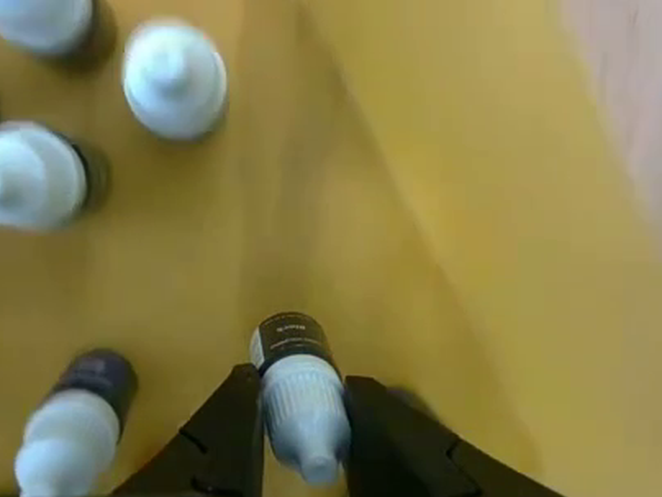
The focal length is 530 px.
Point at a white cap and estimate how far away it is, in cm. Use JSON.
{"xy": [174, 74], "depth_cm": 7.9}
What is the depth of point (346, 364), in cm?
14.2
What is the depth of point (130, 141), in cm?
12.4
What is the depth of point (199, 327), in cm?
13.6
